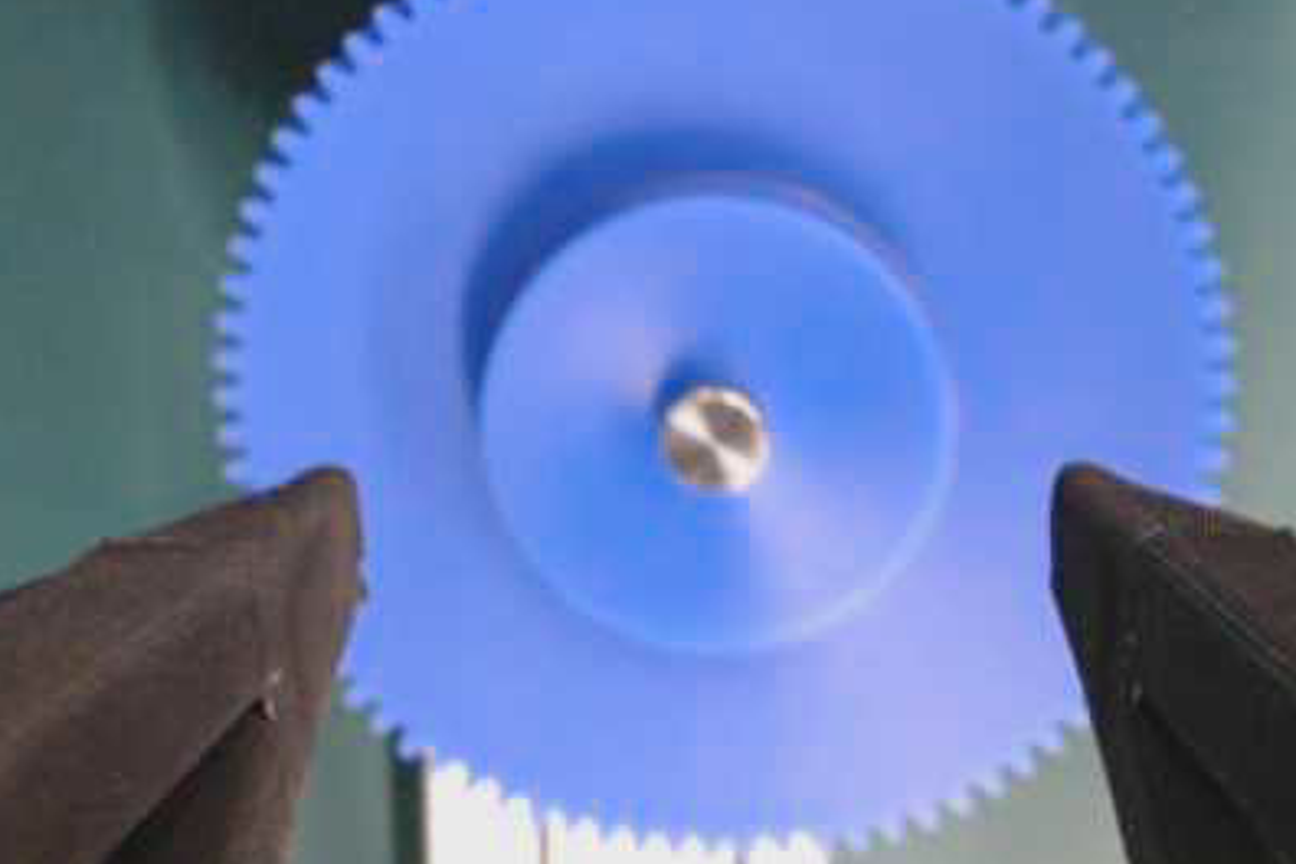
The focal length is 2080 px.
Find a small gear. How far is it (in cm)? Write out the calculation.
Pixel: (705, 266)
Edge pixels: (225, 306), (1226, 426)
Size in the image = sqrt((1226 - 225)**2 + (426 - 306)**2) = 1008 px
Actual size ~ 12.4 cm
Depth = focal length * actual size / size in the image = 2080 * 12.4 / 1008 = 25.6 cm
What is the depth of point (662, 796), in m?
0.270
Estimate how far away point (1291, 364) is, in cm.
32.2
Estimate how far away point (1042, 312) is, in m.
0.250
